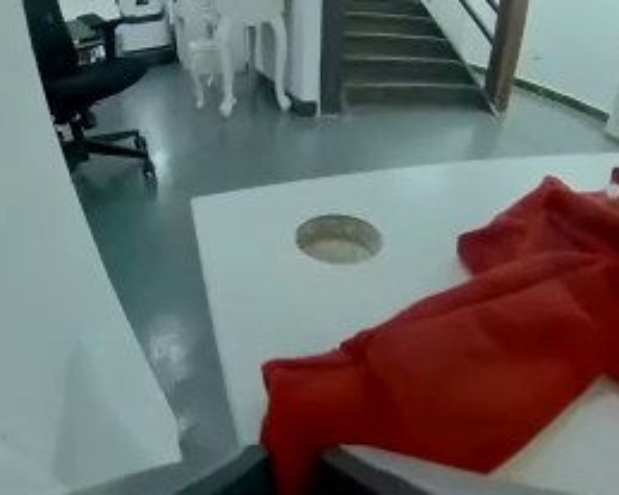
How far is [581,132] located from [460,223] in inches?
118.80

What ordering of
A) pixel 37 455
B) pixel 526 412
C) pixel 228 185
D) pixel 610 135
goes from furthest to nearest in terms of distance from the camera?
pixel 610 135 → pixel 228 185 → pixel 37 455 → pixel 526 412

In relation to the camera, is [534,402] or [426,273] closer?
[534,402]

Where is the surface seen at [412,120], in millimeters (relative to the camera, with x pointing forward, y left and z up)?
(2174, -642, 795)

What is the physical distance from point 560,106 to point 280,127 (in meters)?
2.841

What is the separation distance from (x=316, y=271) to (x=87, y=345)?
0.221 metres

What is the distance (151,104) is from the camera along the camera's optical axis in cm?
250.3

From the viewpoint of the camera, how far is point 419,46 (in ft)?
8.687

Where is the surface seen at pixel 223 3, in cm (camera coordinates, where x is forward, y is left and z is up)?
(179.0, 46.3, 137.0)

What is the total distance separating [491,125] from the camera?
7.348 feet

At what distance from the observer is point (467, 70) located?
2624 mm

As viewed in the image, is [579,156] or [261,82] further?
[261,82]

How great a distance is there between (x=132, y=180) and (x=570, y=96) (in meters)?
3.867

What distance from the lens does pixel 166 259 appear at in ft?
3.445

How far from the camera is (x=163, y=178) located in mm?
1482

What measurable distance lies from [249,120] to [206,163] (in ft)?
2.046

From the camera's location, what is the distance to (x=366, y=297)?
0.659 ft

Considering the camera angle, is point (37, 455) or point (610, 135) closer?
point (37, 455)

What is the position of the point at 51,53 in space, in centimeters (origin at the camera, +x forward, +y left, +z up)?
(122.8, 107.1, 84.0)

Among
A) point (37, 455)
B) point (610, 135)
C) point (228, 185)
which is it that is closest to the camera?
point (37, 455)

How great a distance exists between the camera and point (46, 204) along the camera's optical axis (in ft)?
0.803

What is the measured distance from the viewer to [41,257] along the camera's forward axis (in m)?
0.225

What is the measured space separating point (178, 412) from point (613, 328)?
73.4 centimetres
